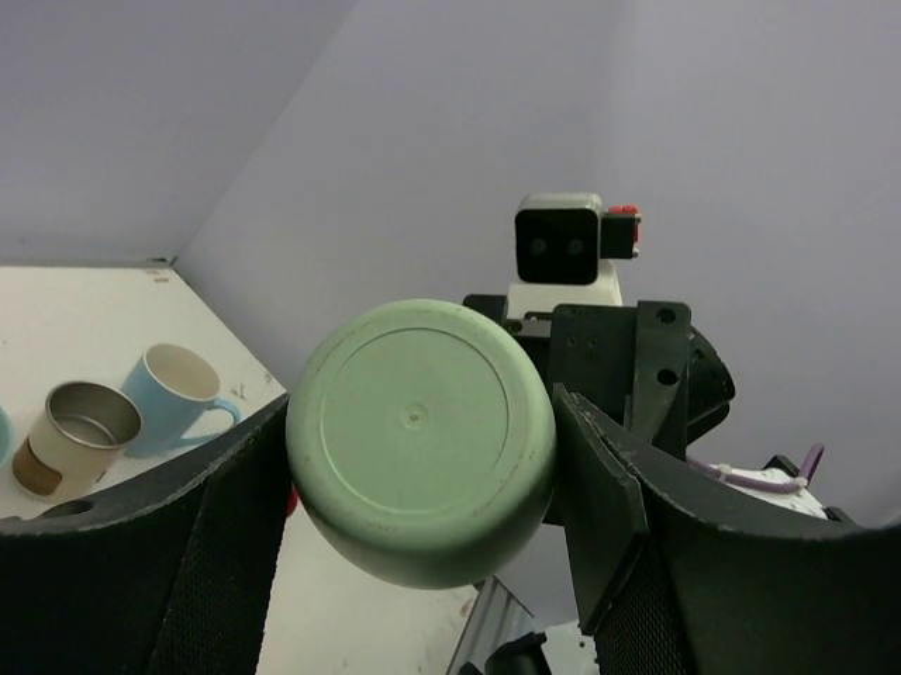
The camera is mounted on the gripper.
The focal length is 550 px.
Determine the physical width of the mug @ [86, 425]. Measure in centimetres. Leave out the unit. -> 6.9
Say the depth of the mug @ [86, 425]. Measure in centimetres. Leave out the unit. -> 50.5
